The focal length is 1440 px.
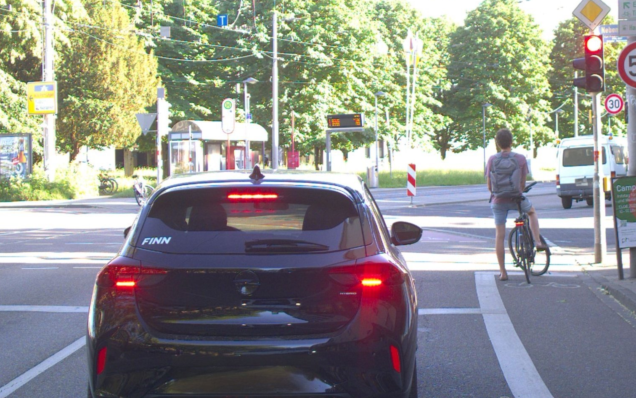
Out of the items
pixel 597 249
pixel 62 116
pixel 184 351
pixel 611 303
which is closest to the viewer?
pixel 184 351

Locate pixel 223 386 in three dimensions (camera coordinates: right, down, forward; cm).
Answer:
(-45, 90, 695)

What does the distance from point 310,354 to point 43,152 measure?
166ft

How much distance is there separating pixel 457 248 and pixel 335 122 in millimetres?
53004

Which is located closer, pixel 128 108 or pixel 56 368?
pixel 56 368

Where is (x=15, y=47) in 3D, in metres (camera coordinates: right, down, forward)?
(-12.47, -6.22, 59.70)

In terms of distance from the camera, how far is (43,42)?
5946cm

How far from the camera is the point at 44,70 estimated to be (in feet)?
212

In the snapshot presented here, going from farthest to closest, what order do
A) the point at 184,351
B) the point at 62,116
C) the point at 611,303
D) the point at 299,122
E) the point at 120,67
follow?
the point at 299,122 > the point at 120,67 > the point at 62,116 > the point at 611,303 > the point at 184,351

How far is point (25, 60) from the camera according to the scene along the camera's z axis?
59898mm

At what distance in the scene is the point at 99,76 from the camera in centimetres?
6388

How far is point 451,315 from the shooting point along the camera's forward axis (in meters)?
14.0

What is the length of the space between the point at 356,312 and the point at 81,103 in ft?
189

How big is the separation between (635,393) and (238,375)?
347 cm

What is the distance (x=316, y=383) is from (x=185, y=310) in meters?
0.74

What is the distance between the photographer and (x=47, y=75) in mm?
64188

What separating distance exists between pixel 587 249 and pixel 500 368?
13.9 metres

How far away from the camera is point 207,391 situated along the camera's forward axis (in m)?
6.87

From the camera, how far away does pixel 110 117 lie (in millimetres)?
63508

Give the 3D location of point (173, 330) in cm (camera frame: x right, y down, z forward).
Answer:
(-69, 63, 694)

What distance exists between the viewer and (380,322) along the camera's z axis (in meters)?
6.95

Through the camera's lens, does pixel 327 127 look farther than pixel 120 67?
Yes
